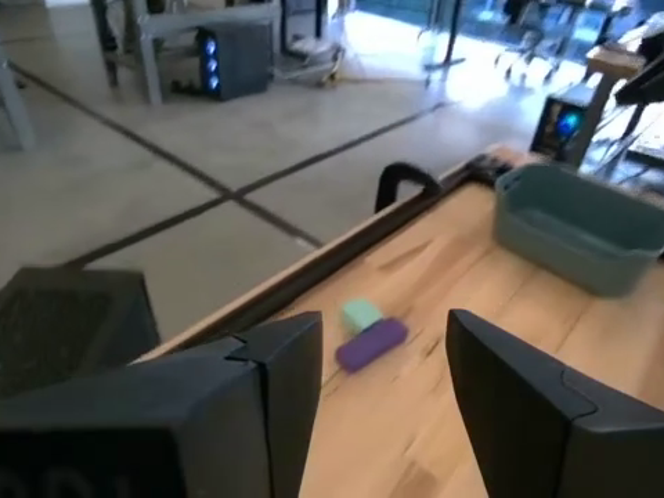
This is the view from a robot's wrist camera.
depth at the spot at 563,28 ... 388.4 cm
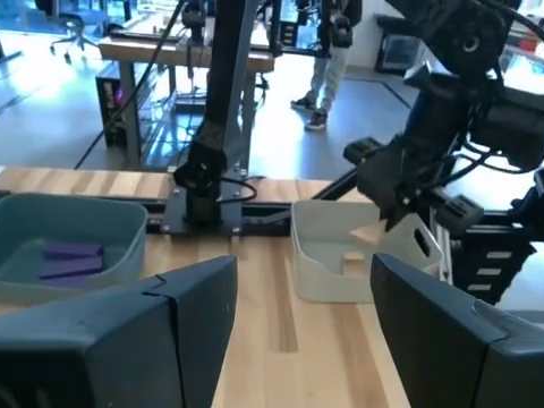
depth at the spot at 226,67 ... 45.5 cm
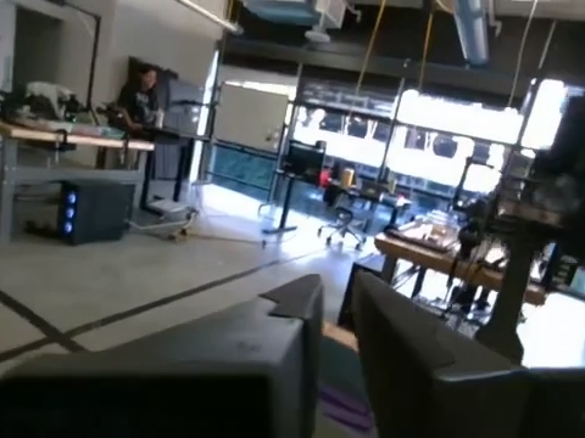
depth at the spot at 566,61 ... 394.4 cm
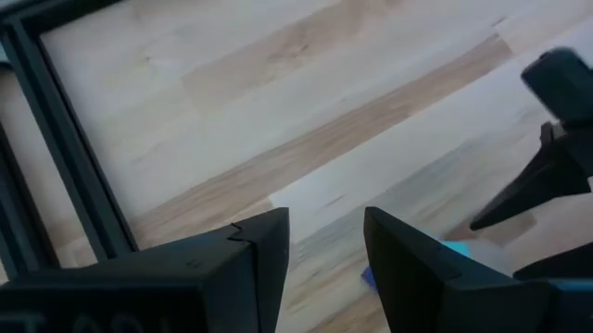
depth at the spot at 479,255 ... 23.6 cm
